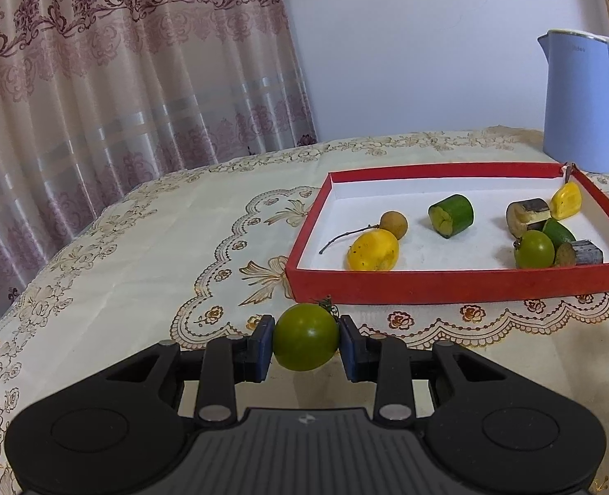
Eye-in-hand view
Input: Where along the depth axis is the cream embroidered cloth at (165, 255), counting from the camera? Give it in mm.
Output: About 352 mm.
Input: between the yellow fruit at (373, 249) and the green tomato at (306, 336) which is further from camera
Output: The yellow fruit lies farther out.
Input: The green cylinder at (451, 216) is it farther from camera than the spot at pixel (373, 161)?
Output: no
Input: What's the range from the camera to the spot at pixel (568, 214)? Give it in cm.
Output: It's roughly 23.3 cm from the lens.
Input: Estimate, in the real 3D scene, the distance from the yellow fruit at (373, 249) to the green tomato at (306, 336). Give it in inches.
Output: About 4.8 in, straight-line.
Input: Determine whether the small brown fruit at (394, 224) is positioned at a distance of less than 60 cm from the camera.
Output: yes
